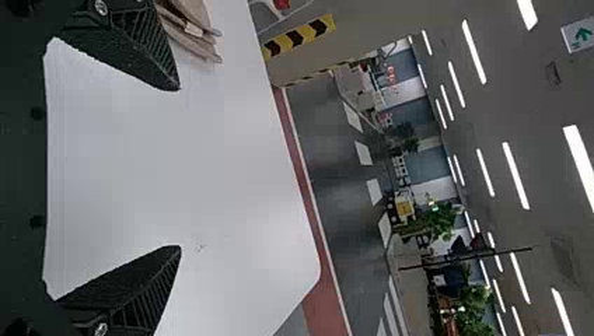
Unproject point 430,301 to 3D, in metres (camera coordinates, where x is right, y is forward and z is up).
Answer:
(4.915, 11.496, -5.144)

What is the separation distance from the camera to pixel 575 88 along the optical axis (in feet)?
9.93

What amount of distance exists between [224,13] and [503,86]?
5.63 meters

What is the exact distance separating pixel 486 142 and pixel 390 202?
3151mm

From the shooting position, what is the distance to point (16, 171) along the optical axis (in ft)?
0.32

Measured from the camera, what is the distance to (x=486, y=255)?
571.8 cm

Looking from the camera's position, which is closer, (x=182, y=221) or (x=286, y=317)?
(x=182, y=221)

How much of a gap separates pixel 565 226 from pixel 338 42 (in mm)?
4216

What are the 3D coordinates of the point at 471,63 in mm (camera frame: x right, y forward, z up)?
(3524, 6265, 2141)

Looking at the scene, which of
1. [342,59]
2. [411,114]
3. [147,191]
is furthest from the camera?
[411,114]

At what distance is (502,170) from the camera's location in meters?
6.38

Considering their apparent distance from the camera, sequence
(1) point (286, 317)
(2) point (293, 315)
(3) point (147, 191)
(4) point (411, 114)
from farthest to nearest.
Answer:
1. (4) point (411, 114)
2. (2) point (293, 315)
3. (1) point (286, 317)
4. (3) point (147, 191)

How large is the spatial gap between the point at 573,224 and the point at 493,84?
260.6 cm

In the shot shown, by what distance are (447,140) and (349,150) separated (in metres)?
8.12

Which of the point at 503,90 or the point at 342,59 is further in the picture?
the point at 503,90

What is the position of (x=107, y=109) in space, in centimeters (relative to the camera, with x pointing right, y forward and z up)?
(-17.4, 27.0, 5.1)

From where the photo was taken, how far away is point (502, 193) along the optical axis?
6.93 metres

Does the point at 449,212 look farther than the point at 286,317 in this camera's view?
Yes

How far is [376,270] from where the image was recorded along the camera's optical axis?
16.956 feet

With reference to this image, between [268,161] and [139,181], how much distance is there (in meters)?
0.27

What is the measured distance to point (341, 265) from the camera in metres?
3.44

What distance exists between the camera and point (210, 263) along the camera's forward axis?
1.080ft

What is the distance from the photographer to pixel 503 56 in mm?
4552
